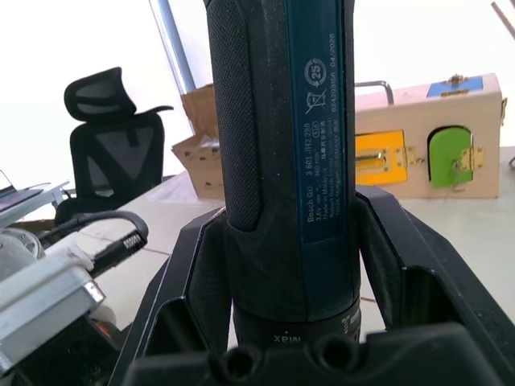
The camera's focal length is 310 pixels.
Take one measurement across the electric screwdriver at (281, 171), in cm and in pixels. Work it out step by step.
True span: about 3.2 cm
Opposite edges: (224, 173), (353, 170)
Apparent span = sqrt((353 - 224)^2 + (173 - 170)^2) = 129 px
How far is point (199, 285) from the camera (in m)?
0.068
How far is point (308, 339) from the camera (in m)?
0.083
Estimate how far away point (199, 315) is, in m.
0.065
